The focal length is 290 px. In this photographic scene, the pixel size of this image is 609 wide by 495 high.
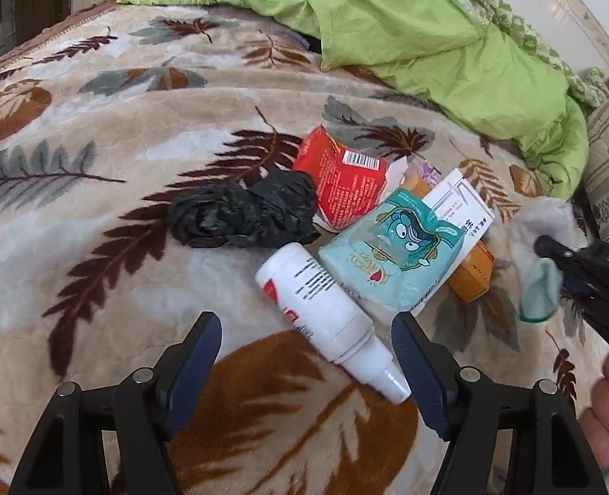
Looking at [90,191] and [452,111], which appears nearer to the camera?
[90,191]

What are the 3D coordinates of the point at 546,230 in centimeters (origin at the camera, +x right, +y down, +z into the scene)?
(19.2, -1.2, 17.1)

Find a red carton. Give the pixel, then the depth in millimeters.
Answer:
[342, 180], 210 millimeters

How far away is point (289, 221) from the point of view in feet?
0.44

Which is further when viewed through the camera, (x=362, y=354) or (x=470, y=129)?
(x=470, y=129)

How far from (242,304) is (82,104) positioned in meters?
0.22

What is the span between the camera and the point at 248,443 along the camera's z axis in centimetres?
10.4

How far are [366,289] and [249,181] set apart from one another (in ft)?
0.35

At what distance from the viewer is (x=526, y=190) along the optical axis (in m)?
0.39

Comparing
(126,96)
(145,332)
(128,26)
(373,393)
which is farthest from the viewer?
(128,26)

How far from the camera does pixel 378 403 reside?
134 millimetres

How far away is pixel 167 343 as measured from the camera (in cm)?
11.8

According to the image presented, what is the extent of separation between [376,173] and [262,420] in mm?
188

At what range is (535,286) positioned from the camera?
0.17 metres

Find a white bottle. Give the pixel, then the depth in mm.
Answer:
[313, 298], 129 mm

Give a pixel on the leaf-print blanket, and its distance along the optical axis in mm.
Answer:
(73, 162), 146 mm

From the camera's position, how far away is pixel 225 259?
0.15m

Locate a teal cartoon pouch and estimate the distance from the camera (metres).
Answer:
(394, 251), 0.143 metres

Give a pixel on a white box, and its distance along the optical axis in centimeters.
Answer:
[464, 209], 18.6 centimeters

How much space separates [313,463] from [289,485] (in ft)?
0.05

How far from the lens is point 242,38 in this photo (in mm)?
336

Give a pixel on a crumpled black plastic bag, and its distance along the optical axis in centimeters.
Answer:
(243, 213), 13.0 centimeters

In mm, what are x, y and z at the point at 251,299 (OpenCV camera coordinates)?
(-27, 27, 146)
